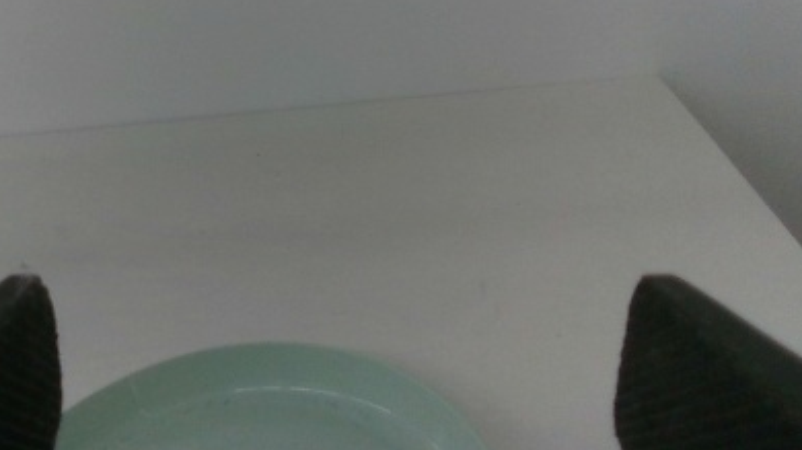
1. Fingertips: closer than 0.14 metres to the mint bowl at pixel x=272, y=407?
No.
